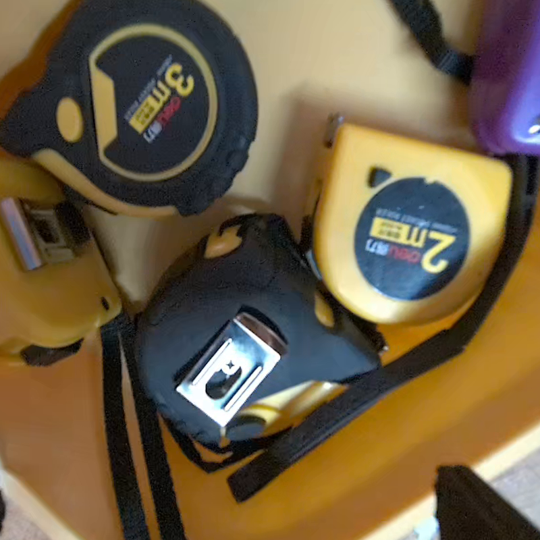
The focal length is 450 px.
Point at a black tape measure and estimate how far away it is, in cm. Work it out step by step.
Position in the image: (138, 115)
Edge pixels: (85, 198), (210, 10)
Size in pixels = √((210 − 85)² + (198 − 10)²) = 226 px
True size ≈ 5.8 cm
Depth = focal length × true size / size in pixels = 450 × 5.8 / 226 = 11.5 cm
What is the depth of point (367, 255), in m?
0.135
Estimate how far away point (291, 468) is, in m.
0.129
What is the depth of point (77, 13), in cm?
11.9
